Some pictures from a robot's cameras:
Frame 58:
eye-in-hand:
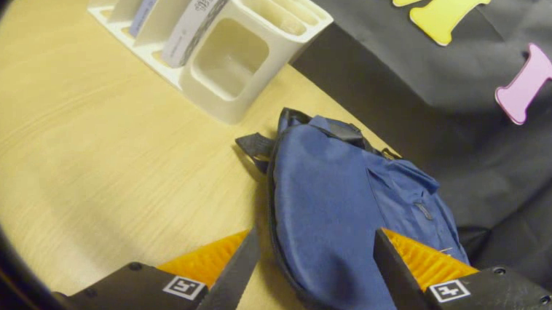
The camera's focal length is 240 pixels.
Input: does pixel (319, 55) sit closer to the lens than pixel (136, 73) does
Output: Nope
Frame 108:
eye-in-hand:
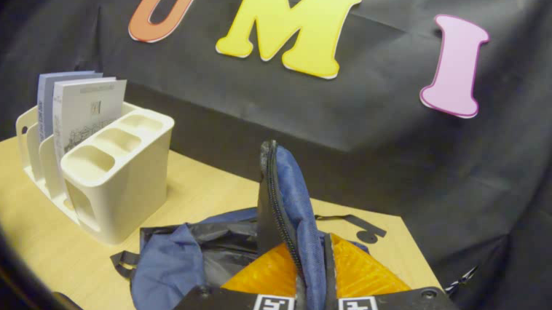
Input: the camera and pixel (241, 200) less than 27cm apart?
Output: Nope
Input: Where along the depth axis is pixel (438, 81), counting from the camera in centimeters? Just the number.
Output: 45.6
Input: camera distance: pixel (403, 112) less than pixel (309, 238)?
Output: Nope
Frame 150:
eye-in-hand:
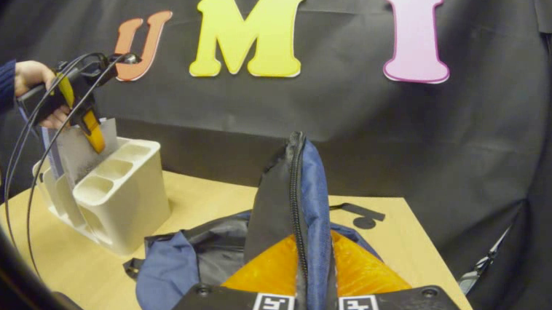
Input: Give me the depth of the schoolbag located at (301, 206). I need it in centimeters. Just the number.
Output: 13.4
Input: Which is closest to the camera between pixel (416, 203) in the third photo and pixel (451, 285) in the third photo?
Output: pixel (451, 285) in the third photo
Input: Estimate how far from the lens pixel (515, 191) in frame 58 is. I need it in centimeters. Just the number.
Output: 53.4
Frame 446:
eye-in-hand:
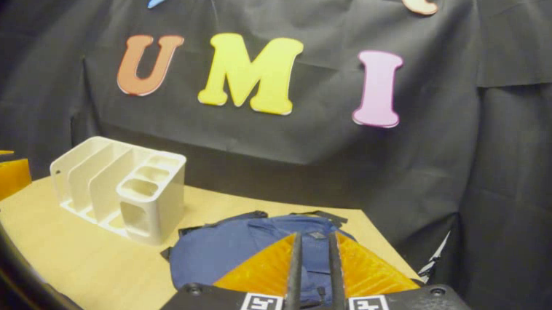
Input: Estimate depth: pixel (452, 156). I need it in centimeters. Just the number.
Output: 70.2
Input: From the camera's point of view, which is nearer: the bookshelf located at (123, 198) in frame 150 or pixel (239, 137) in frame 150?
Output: bookshelf located at (123, 198) in frame 150
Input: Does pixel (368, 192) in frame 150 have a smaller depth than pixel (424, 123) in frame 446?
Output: Yep
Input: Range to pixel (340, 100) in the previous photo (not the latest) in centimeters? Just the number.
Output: 56.1
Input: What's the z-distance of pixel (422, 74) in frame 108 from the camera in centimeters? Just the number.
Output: 47.5
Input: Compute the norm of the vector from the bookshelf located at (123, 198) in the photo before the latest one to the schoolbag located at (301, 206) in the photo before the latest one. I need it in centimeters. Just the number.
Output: 36.9
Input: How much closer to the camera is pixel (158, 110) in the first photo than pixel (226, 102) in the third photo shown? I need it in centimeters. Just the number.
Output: 39.6
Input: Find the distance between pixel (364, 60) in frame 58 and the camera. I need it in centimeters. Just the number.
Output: 60.5
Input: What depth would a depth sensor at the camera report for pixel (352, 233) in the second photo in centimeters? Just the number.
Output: 54.0
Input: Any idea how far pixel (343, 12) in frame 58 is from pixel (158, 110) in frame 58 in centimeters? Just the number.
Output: 59.8
